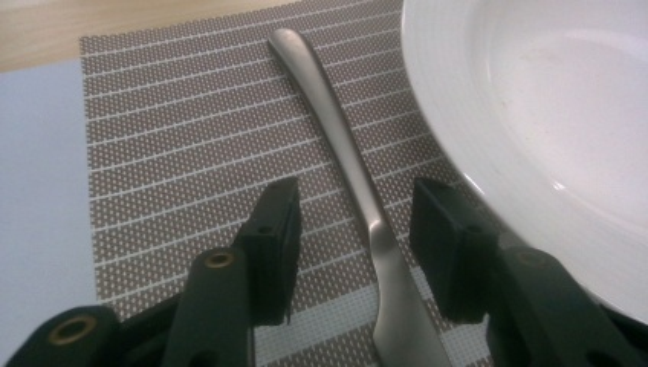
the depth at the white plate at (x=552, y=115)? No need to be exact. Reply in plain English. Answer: Around 145 millimetres.
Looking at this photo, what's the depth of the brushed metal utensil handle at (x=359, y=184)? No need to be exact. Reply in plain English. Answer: Maybe 129 millimetres.
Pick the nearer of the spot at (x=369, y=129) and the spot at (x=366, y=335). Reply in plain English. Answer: The closer one is the spot at (x=366, y=335).
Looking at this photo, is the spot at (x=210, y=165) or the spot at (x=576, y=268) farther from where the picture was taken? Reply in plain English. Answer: The spot at (x=210, y=165) is further.
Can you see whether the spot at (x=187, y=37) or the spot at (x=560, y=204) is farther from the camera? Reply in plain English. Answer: I'd go with the spot at (x=187, y=37).
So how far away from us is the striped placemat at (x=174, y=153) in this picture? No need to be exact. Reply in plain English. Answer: About 134 millimetres from the camera.
